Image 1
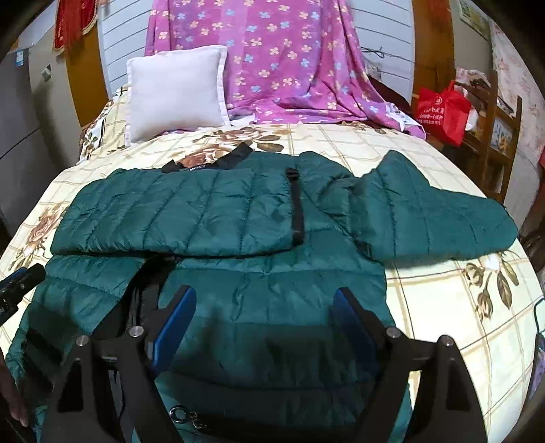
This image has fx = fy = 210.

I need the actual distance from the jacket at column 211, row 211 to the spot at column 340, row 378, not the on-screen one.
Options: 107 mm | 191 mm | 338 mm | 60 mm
191 mm

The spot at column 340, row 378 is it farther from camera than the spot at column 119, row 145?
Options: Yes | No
No

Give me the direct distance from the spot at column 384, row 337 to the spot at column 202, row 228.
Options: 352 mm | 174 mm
174 mm

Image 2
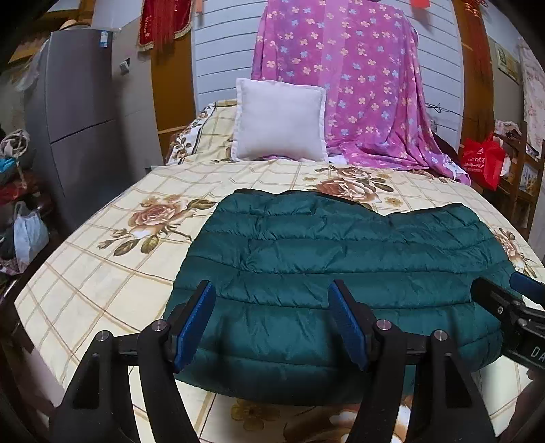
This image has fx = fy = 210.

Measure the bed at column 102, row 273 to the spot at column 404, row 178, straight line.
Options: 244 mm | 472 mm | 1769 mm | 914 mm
914 mm

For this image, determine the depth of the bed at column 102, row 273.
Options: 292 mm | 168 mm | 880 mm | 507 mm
292 mm

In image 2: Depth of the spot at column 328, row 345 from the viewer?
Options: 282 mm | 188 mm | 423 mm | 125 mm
125 mm

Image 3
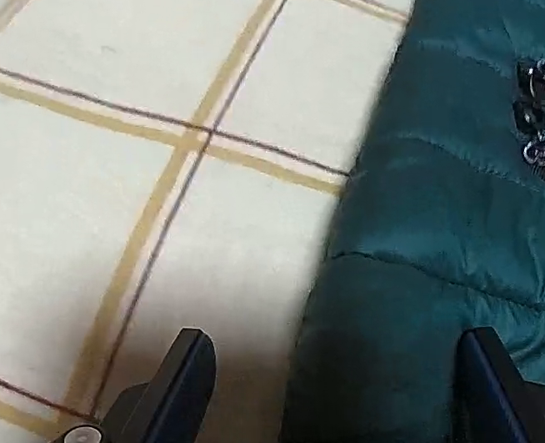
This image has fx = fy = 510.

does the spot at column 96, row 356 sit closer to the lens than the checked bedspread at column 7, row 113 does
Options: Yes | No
Yes

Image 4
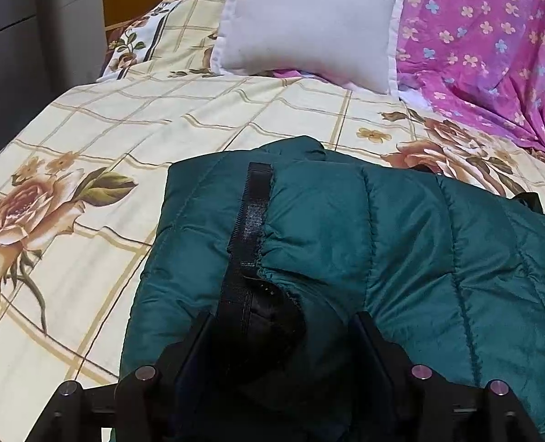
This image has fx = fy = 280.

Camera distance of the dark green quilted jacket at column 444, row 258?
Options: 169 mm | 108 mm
108 mm

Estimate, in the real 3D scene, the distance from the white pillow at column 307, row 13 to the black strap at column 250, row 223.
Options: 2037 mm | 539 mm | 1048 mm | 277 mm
539 mm

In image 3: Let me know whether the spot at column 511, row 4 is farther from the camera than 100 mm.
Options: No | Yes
Yes

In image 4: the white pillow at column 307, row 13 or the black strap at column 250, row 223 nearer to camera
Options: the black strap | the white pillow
the black strap

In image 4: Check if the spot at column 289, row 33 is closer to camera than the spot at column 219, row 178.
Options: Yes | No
No

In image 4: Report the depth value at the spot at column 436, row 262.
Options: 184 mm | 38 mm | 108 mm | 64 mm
108 mm

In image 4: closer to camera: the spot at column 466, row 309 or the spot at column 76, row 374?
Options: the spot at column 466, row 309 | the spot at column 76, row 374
the spot at column 466, row 309

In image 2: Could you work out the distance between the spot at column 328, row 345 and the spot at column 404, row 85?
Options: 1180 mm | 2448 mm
1180 mm

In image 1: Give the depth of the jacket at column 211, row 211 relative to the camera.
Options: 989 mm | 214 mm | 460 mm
214 mm

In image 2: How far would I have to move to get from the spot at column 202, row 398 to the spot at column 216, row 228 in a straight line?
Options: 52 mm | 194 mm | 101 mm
194 mm

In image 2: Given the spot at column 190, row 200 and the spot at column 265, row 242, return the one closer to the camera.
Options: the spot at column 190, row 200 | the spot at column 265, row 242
the spot at column 265, row 242

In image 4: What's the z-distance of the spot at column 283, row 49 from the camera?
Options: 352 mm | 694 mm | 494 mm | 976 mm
494 mm

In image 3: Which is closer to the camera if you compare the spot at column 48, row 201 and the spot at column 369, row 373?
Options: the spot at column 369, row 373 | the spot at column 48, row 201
the spot at column 369, row 373

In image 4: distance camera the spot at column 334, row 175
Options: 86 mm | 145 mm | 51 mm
145 mm

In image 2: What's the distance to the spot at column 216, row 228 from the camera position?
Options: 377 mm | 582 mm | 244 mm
244 mm

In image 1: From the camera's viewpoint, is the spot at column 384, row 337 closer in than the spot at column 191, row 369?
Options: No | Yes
Yes

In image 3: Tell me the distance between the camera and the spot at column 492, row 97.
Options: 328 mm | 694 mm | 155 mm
155 mm

